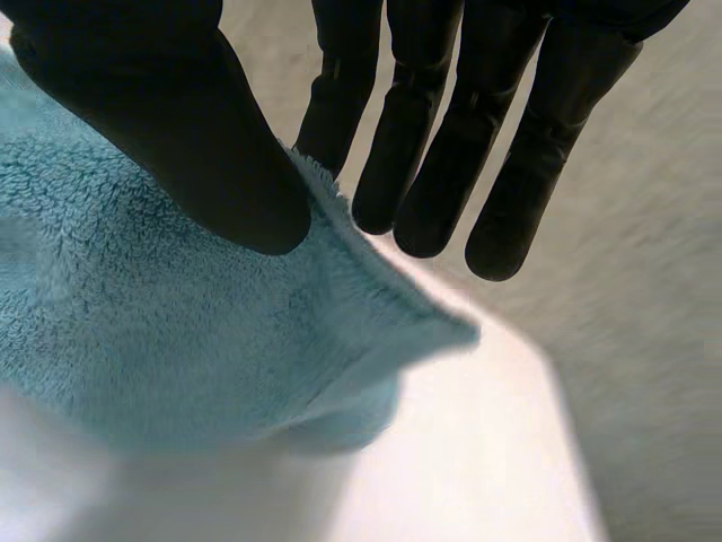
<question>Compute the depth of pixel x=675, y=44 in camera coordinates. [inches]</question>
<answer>Maybe 20.6in.</answer>
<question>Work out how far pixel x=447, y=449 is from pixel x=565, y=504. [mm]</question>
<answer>My estimate is 131mm.</answer>
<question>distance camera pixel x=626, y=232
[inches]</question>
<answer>23.7in or so.</answer>
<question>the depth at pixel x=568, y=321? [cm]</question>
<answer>Approximately 66.0cm.</answer>
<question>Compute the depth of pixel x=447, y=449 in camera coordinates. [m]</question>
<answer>I'd say 0.380m.</answer>
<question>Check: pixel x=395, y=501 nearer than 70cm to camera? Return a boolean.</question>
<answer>true</answer>
